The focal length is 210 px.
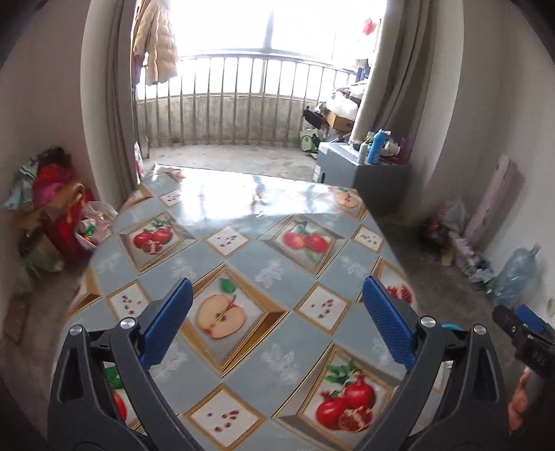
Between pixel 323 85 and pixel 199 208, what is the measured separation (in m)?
2.22

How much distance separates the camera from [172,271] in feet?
1.02

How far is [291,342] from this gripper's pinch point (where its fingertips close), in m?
0.17

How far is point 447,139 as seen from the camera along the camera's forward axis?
0.97 metres

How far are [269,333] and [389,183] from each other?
1.25 m

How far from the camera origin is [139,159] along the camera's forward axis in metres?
1.36

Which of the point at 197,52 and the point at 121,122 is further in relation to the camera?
the point at 197,52

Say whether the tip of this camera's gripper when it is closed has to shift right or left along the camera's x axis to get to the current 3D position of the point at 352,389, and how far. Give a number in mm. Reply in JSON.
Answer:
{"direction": "right", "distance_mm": 91}

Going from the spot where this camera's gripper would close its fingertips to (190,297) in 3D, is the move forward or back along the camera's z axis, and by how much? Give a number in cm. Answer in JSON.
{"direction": "back", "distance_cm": 2.9}

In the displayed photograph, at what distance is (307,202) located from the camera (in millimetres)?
517

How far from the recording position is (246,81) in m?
1.89

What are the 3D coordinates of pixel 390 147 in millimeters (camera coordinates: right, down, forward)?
(699, -461, 1161)

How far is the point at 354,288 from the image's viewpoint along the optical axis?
328 mm

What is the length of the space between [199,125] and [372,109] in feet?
5.95

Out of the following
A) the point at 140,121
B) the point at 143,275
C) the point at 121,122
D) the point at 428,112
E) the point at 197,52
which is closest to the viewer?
the point at 143,275

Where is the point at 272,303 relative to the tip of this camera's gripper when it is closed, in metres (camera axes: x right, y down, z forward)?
(-0.010, 0.085, 0.163)

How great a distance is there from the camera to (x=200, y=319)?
0.843 ft

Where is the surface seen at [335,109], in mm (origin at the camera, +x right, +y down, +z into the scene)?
(437, -873, 1474)

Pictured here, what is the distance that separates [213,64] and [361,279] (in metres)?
2.36

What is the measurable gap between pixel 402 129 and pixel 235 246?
60.96 inches

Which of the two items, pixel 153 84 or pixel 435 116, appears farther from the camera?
pixel 153 84

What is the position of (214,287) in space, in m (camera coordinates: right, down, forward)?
(-0.100, 0.101, 0.304)

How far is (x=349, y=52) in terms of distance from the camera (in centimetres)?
172.5

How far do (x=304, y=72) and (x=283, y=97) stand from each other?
1.233ft

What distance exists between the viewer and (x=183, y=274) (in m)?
0.31

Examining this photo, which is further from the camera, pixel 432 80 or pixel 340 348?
pixel 432 80

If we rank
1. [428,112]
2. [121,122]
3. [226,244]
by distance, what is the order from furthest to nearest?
1. [428,112]
2. [121,122]
3. [226,244]
